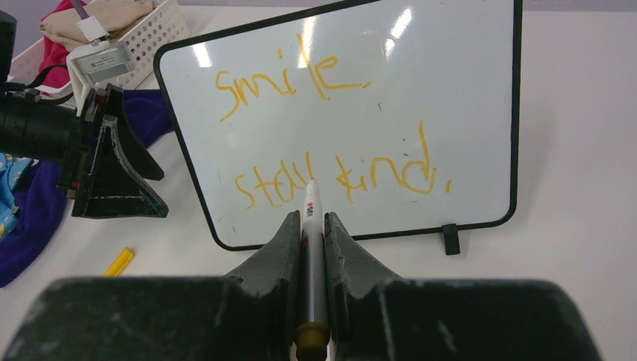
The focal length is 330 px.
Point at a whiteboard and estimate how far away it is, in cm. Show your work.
Position in the image: (354, 94)
Opposite edges: (178, 135), (517, 106)
Size in pixels = √((517 − 178)² + (135 − 106)²) = 340 px
Physical size ≈ 30.2 cm
Distance = focal length × physical size / size in pixels = 330 × 30.2 / 340 = 29.3 cm
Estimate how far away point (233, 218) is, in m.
0.348
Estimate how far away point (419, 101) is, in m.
0.279
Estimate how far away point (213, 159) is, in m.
0.325
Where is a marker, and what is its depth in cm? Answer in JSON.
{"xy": [312, 330], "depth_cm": 8.1}
